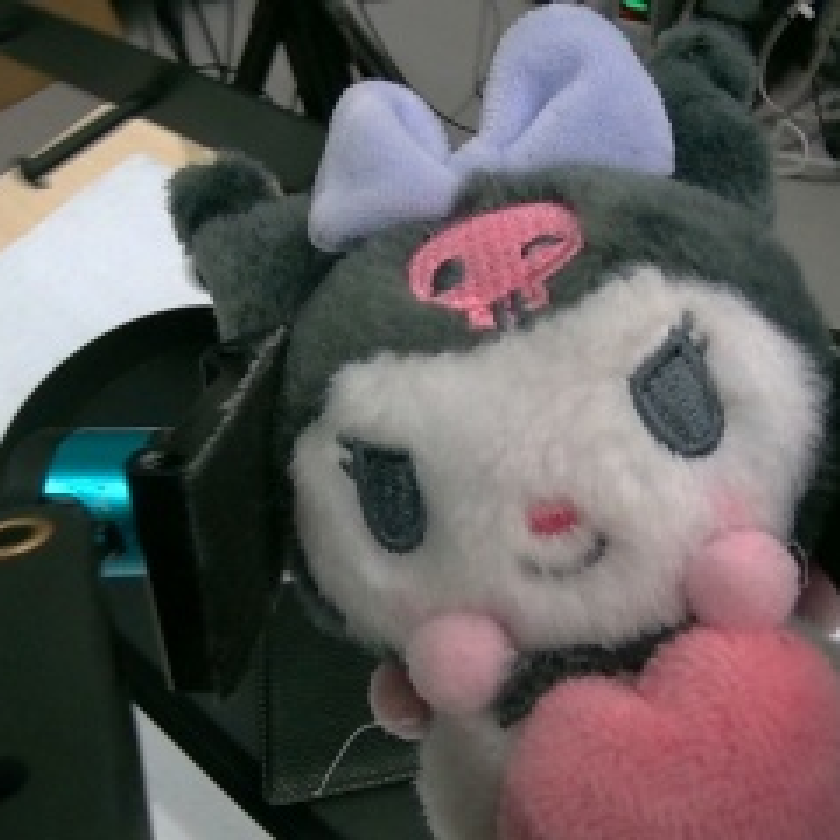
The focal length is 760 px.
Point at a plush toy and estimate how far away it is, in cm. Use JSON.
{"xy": [554, 411], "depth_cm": 8.0}
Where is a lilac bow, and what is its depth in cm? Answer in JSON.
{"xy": [575, 106], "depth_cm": 9.6}
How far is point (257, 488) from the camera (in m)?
0.088
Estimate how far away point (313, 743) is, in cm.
26.7
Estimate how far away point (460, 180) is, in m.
0.097
